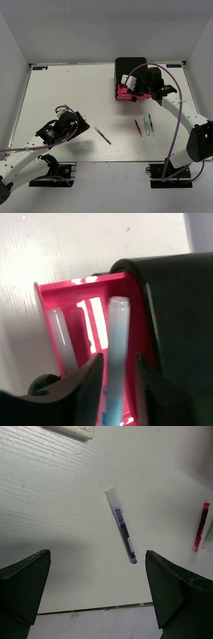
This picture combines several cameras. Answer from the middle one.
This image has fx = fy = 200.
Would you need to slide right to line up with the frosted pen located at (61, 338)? No
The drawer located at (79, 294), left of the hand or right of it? left
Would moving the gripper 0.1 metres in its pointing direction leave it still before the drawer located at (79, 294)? No
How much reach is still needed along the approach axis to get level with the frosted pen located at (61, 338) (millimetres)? I'd say 12 millimetres.
